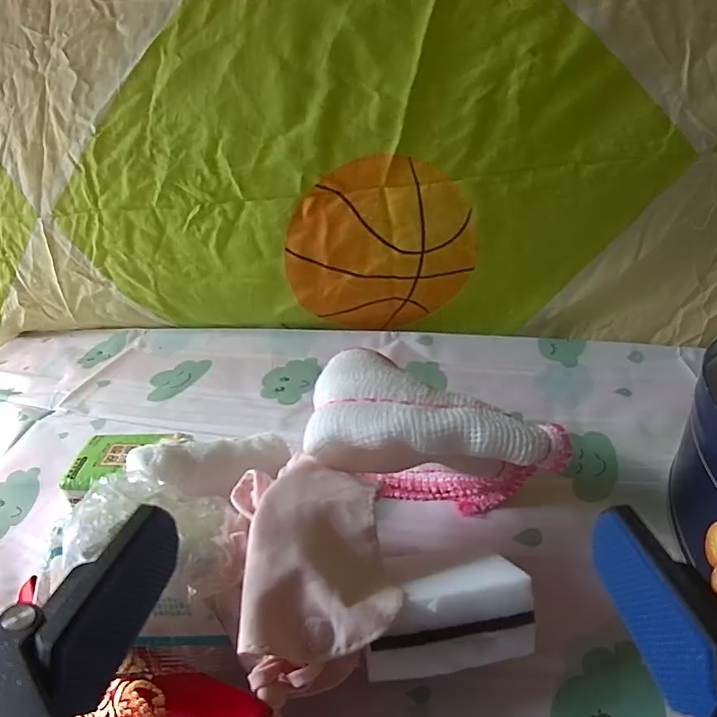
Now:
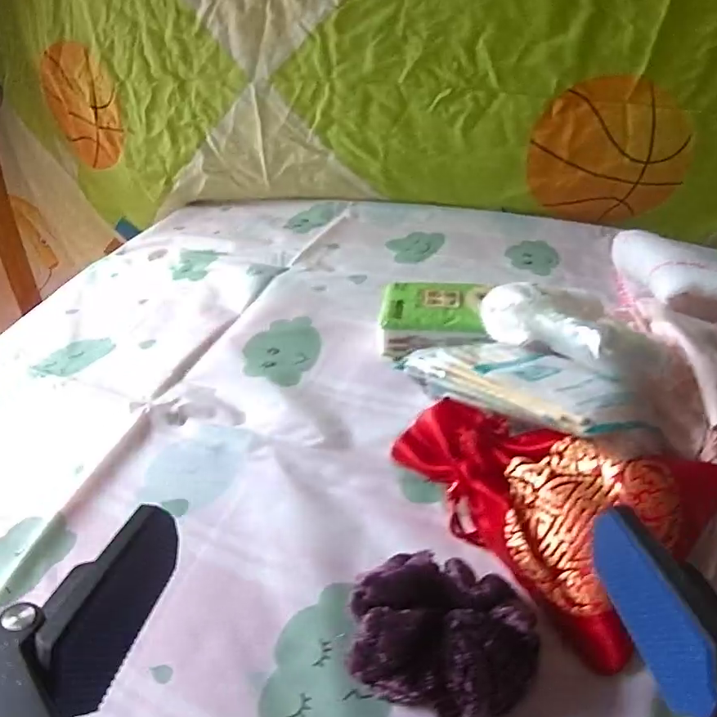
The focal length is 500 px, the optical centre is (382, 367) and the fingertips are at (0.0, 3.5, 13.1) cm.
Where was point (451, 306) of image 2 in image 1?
[122, 463]
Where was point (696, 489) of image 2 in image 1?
out of view
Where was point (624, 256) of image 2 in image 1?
[317, 388]
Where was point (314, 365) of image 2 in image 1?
[23, 519]
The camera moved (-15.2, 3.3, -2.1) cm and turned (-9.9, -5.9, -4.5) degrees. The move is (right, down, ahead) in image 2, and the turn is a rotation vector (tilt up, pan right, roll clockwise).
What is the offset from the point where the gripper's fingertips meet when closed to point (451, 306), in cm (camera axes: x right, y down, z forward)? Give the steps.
Same point in image 1: (122, 463)
Lens distortion: too large to triangulate
Estimated depth ≈ 27.1 cm
Right of the camera = (x − centre x) × depth / focal length = (451 − 382) × 27.1 / 500 = 3.7 cm
Down from the camera = (y − centre y) × depth / focal length = (306 − 367) × 27.1 / 500 = -3.3 cm
From the fingertips = (right, down, depth) − fingertips = (3.7, -3.3, 27.1) − (0.0, 3.5, 13.1) = (3.7, -6.8, 14.0) cm
Between the fingers? no
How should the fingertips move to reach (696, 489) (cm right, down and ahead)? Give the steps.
Same point in image 1: out of view, so can't triangulate
Estimated depth ≈ 14.3 cm
Right of the camera ≈ 10.7 cm
Down from the camera ≈ 4.1 cm
From the fingertips = (right, down, depth) − fingertips = (10.7, 4.1, 14.3) − (0.0, 3.5, 13.1) = (10.7, 0.6, 1.2) cm
Between the fingers? no
